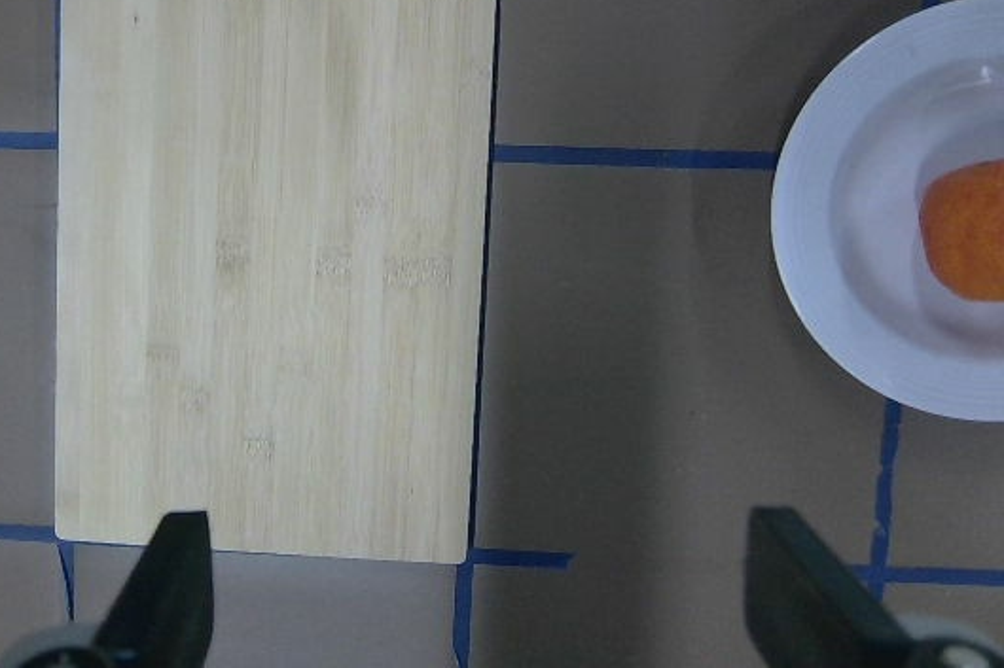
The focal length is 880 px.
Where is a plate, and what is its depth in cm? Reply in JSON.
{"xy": [910, 110], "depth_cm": 46.4}
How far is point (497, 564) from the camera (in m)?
0.519
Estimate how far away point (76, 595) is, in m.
0.530
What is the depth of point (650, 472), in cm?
51.0
